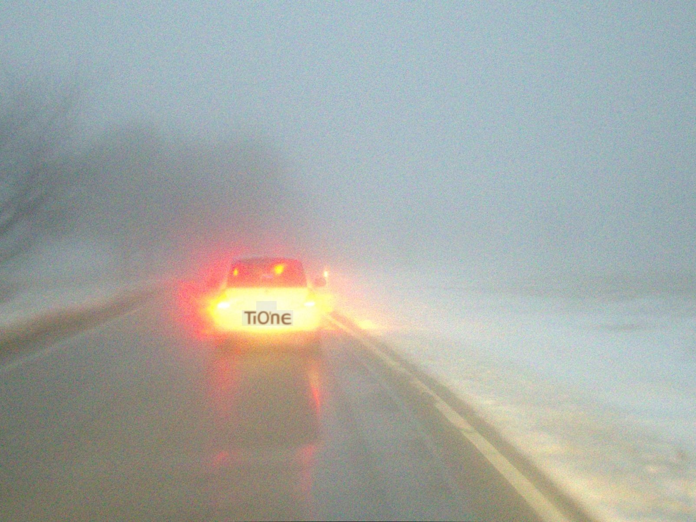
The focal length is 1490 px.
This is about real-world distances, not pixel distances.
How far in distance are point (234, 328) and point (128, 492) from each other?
11707 millimetres

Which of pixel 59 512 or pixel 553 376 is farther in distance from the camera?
pixel 553 376

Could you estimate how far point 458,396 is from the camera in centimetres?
1512

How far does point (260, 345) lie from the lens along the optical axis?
68.3 feet

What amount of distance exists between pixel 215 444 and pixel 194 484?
2.06 meters

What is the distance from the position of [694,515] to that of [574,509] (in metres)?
0.67

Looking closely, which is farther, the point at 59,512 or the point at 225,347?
the point at 225,347

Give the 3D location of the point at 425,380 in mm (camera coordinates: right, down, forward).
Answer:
(868, 1337, 16788)

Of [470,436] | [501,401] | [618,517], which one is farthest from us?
[501,401]

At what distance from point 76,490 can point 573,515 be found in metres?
3.09

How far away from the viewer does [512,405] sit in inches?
546

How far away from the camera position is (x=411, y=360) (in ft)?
64.9

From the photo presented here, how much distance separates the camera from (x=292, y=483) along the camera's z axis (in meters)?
9.47

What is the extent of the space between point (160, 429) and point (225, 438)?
40.1 inches

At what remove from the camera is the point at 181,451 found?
10.9 metres

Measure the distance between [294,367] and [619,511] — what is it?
12692 mm

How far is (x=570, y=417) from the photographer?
13280 millimetres

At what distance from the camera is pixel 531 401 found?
47.8ft

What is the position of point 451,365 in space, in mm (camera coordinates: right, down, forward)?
(1316, 1329, 19029)

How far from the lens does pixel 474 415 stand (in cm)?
1290

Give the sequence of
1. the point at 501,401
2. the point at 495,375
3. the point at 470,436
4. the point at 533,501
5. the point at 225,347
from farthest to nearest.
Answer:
the point at 225,347 → the point at 495,375 → the point at 501,401 → the point at 470,436 → the point at 533,501

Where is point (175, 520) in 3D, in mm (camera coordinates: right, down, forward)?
(-962, 1434, 8309)

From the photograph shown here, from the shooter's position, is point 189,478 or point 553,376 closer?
point 189,478
